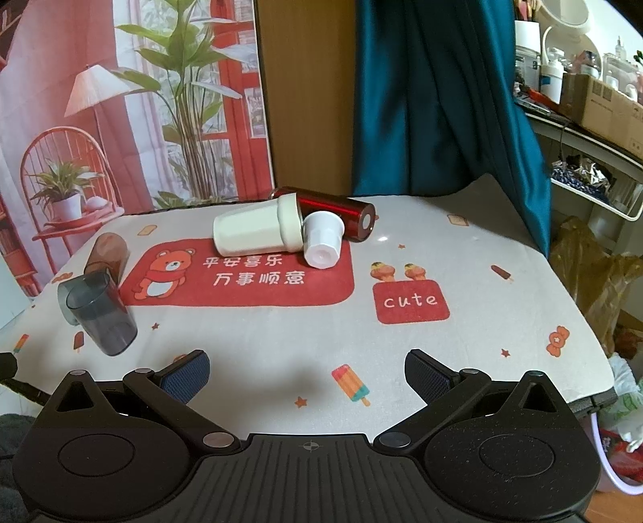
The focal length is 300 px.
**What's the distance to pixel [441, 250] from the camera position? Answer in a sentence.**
The z-distance from the camera to pixel [441, 250] is 443 mm.

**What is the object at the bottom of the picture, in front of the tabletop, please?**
It is a black two-jawed robot gripper.

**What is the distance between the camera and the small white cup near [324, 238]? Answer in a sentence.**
The small white cup near [324, 238] lies at roughly 404 mm from the camera.

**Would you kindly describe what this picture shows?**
A black gripper faces a table with a cartoon-printed cover, on which several cups and a shiny red cylinder lie on their sides, with a teal curtain, a pink room-scene backdrop and cluttered shelves behind.

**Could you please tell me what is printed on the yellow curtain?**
The curtain is teal, with no visible print.

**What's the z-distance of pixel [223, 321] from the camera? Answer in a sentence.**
By my estimate, pixel [223, 321] is 365 mm from the camera.

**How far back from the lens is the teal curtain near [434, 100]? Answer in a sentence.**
The depth of the teal curtain near [434, 100] is 424 mm.

